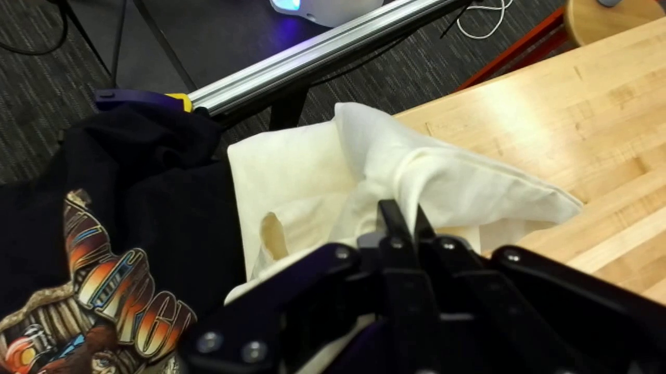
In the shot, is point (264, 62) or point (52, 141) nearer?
point (264, 62)

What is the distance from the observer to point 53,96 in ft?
3.90

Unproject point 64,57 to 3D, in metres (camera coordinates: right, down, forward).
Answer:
(-0.862, -0.418, 1.220)

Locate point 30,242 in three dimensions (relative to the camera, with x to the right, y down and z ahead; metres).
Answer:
(-0.253, 0.046, 0.318)

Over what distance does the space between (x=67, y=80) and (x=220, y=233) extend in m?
1.21

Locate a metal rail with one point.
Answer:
(312, 55)

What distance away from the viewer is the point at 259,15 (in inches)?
18.50

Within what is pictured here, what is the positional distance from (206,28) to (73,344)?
0.35 m

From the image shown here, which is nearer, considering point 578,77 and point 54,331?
point 54,331

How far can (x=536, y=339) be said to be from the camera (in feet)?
0.25

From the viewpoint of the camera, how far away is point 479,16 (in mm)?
1622

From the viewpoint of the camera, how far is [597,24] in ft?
3.27

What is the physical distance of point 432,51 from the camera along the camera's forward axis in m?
1.53

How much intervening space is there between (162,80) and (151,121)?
0.373ft

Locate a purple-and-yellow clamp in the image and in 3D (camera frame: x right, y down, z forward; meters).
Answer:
(130,98), at (-0.188, -0.083, 0.353)

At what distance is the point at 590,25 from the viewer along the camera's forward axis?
992mm

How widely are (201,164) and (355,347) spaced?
1.002ft

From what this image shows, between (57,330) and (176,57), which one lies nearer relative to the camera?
(57,330)

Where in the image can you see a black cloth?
(192, 228)

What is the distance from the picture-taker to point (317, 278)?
10.5 cm
